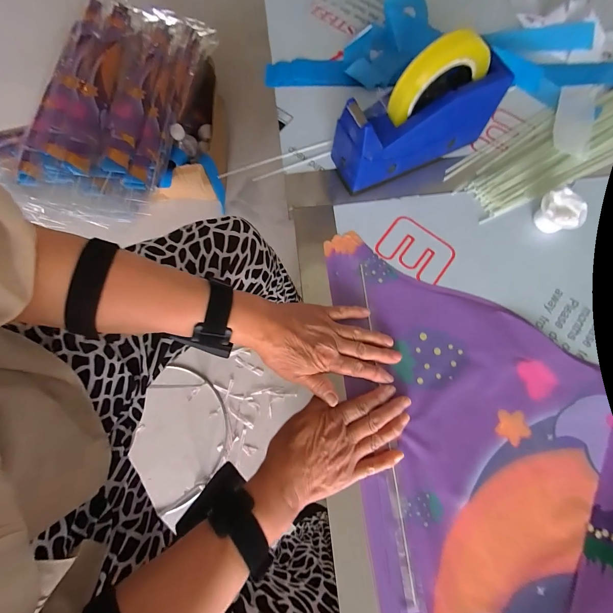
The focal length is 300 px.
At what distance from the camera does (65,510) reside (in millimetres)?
268

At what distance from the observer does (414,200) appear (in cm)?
41.2

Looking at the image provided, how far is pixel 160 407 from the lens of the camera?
30.30 inches

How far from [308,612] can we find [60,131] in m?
0.894

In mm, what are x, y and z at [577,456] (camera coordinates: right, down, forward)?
(298, 165, 328)

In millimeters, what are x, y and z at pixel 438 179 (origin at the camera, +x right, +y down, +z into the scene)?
(186, -179, 421)

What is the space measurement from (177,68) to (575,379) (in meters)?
1.088

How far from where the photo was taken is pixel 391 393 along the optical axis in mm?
338

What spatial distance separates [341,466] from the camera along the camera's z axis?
0.305 metres

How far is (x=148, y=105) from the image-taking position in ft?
2.274

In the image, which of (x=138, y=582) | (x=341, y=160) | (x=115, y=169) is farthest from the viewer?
(x=115, y=169)

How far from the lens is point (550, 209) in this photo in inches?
14.60

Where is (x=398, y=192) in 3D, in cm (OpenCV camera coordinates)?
(12.8, -15.9, 41.5)

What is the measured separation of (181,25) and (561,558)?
129.3 cm

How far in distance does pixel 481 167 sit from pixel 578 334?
0.251m

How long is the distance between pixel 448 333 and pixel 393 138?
244 mm

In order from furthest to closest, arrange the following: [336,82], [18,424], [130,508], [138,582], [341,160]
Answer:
1. [336,82]
2. [341,160]
3. [130,508]
4. [18,424]
5. [138,582]

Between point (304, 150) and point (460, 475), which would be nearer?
point (460, 475)

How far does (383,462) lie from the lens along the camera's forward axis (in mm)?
318

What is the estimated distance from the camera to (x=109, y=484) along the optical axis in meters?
0.328

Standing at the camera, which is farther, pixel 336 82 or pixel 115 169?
pixel 115 169

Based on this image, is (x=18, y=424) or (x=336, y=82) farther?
(x=336, y=82)

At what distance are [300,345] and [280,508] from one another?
0.486 ft
